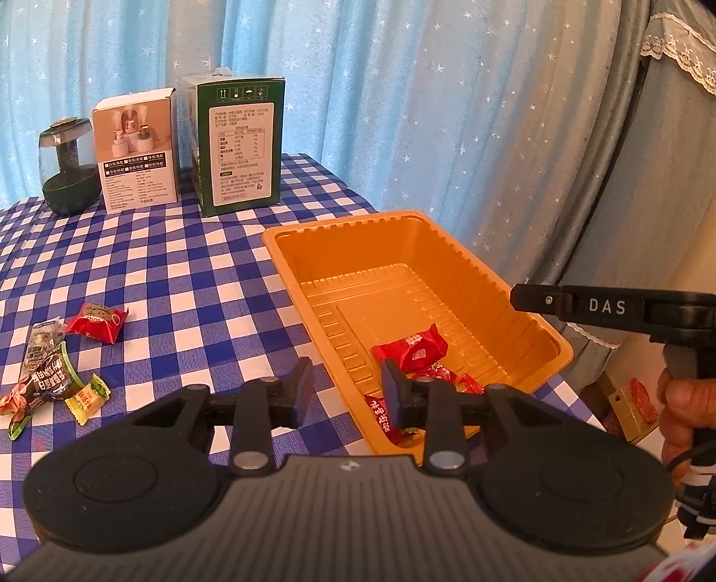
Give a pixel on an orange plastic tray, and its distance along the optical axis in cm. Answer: 447,250, 38.2 cm
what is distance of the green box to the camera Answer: It's roughly 42.5 cm from the lens.
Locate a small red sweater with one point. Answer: The camera can't see the small red sweater from here.
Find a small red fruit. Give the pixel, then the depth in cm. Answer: I don't see any small red fruit in this image.
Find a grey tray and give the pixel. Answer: This image doesn't seem to have a grey tray in it.
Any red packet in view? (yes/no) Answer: yes
